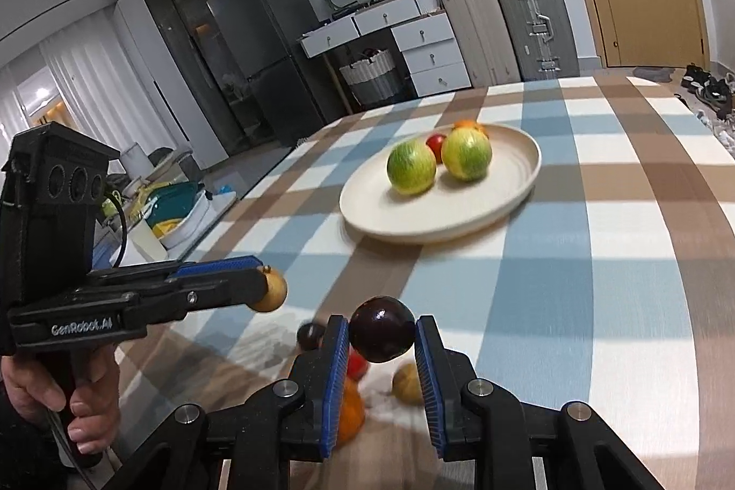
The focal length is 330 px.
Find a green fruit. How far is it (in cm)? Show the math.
Pixel: (411, 165)
Edge pixels: (411, 140), (411, 195)
Apparent span = 195 − 140 = 55 px
Physical span ≈ 5.2 cm
Depth = focal length × physical span ÷ apparent span = 330 × 5.2 ÷ 55 = 31.2 cm
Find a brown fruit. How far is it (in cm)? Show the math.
Pixel: (276, 287)
Edge pixels: (263, 312), (278, 271)
Apparent span = √((278 − 263)² + (312 − 271)²) = 44 px
Physical span ≈ 2.5 cm
Depth = focal length × physical span ÷ apparent span = 330 × 2.5 ÷ 44 = 18.8 cm
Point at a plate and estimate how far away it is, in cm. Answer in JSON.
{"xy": [452, 209], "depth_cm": 28.2}
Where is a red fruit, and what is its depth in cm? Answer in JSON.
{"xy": [357, 367], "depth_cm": 18.3}
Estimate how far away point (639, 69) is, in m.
1.423
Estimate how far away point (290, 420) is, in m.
0.070
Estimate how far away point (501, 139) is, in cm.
32.4
